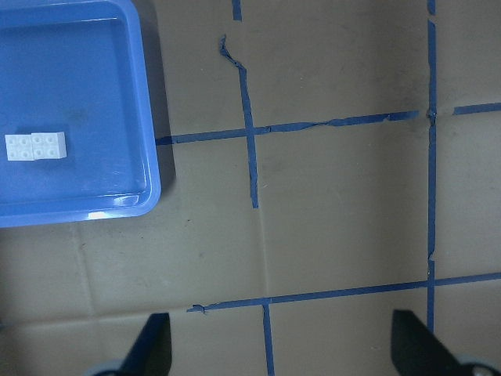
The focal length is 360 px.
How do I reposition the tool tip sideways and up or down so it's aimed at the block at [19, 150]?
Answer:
298 millimeters to the left; 77 millimeters up
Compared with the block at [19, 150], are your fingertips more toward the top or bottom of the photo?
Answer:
bottom
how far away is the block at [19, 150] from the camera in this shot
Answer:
roughly 442 millimeters
